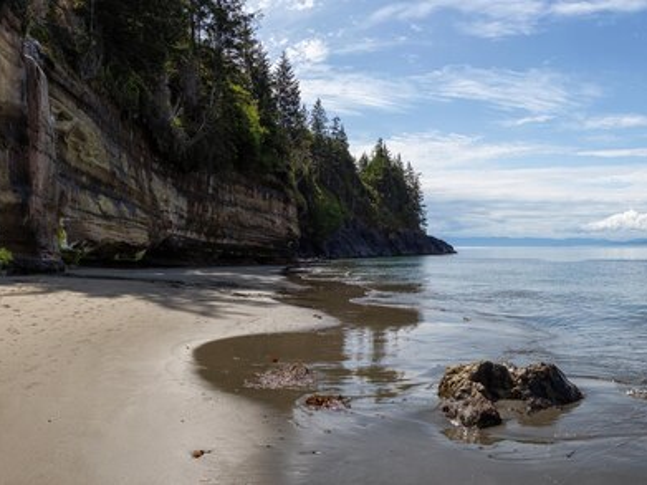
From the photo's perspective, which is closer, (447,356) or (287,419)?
(287,419)

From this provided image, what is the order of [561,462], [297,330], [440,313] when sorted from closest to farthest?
1. [561,462]
2. [297,330]
3. [440,313]

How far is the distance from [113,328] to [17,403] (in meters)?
4.85

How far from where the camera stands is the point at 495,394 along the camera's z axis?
7.43 metres

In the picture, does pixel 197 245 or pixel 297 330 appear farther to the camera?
pixel 197 245

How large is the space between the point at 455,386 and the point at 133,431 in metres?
3.75

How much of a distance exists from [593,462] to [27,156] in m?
18.4

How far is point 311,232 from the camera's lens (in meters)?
74.0

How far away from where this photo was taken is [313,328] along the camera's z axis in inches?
535

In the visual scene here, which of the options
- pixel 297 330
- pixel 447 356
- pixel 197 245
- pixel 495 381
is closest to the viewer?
pixel 495 381

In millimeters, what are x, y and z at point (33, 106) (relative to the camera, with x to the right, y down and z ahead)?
(-9062, -4256, 19794)

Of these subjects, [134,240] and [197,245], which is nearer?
[134,240]

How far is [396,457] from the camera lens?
17.4 ft

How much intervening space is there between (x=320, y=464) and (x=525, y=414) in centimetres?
303

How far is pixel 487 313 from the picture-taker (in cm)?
2005

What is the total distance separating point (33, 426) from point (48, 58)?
19328 millimetres

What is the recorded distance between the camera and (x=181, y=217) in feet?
120

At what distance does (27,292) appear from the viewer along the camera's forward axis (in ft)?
43.8

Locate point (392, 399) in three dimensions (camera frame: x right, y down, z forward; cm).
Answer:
(87, 196, 763)

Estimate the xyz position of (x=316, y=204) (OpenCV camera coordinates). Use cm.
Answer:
(-73, -450, 7300)

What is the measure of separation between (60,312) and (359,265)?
163ft

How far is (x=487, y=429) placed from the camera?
6320 millimetres

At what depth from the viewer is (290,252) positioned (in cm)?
5493
